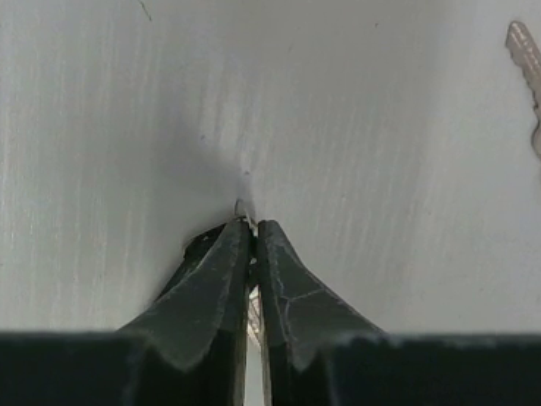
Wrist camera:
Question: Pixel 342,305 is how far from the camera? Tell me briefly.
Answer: About 0.09m.

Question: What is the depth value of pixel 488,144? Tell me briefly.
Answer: Close to 0.18m.

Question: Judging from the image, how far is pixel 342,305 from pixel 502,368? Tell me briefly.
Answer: Approximately 0.06m.

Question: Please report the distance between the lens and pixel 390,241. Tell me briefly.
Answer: About 0.18m.

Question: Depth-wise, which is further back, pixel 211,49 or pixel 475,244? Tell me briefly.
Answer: Pixel 475,244, by depth.

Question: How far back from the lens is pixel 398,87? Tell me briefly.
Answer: 0.16m from the camera.

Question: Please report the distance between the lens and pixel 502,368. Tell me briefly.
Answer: Depth: 0.03m.

